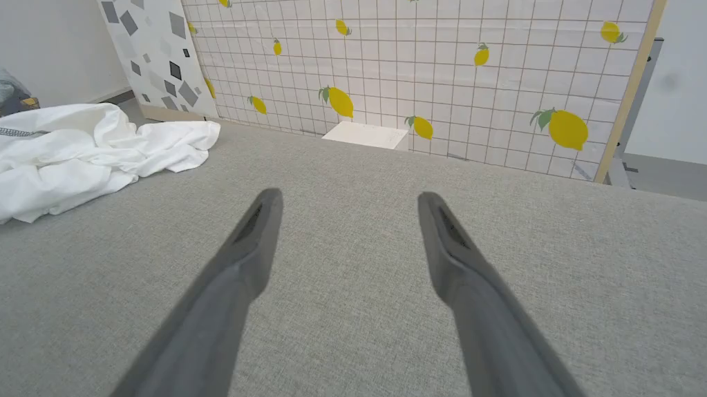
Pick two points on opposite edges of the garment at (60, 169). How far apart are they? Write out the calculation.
Real size ~ 11.9 cm
Opposite edges: (41, 109), (72, 207)
Size in the image = sqrt((72 - 41)**2 + (207 - 109)**2) = 103 px
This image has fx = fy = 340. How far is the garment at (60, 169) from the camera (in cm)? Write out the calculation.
Depth = focal length * real size / size in the image = 340 * 11.9 / 103 = 39.3 cm
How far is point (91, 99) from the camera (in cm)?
182.3
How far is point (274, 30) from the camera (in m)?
1.013
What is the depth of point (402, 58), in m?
0.864
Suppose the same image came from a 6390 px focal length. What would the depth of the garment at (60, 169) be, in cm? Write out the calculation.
Depth = focal length * real size / size in the image = 6390 * 11.9 / 103 = 738.3 cm
